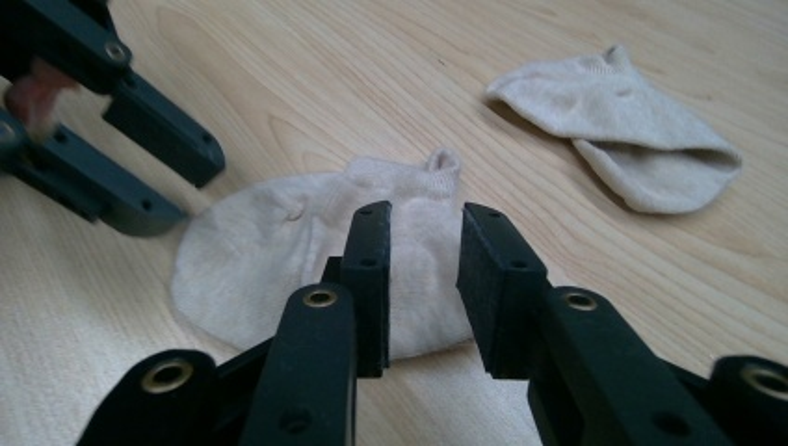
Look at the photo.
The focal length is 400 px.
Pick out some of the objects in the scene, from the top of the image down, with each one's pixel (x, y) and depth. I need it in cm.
- light gray sock: [656, 155]; 19.0 cm
- light gray sock: [238, 262]; 14.8 cm

